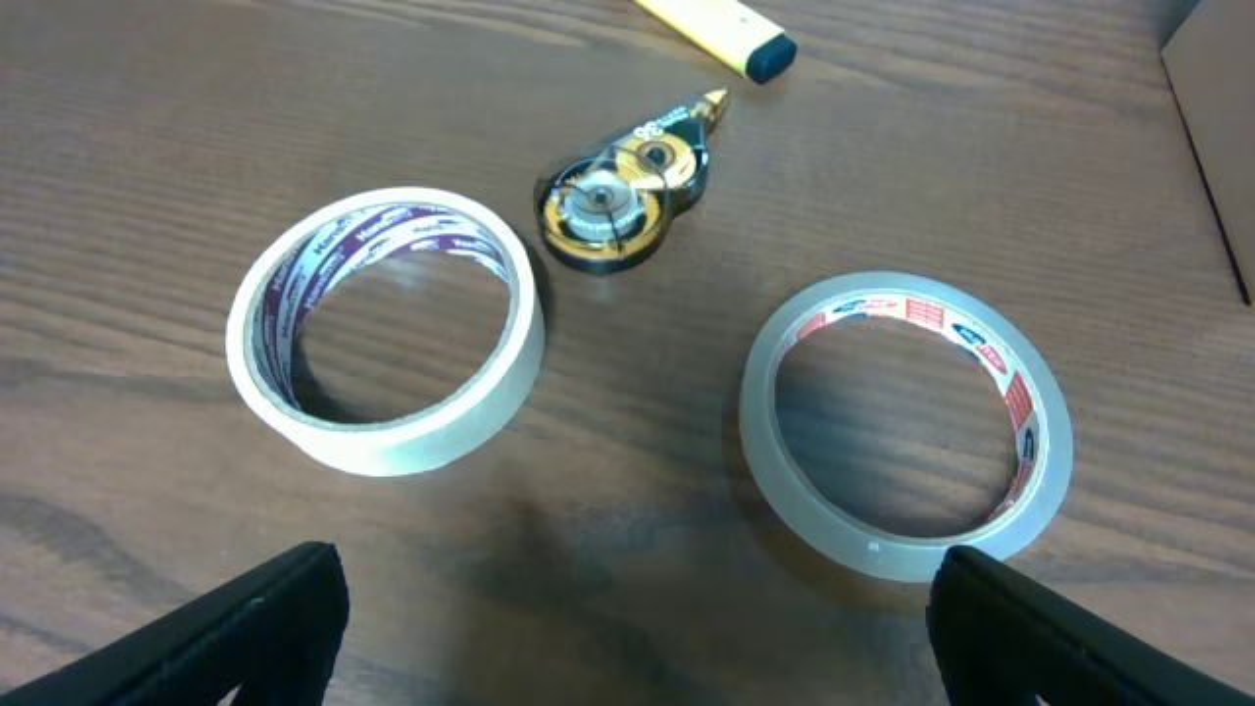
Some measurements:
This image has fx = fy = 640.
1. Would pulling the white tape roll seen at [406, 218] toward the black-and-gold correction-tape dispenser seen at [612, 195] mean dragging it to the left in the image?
no
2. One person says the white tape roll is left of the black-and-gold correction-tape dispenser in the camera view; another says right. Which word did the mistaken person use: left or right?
right
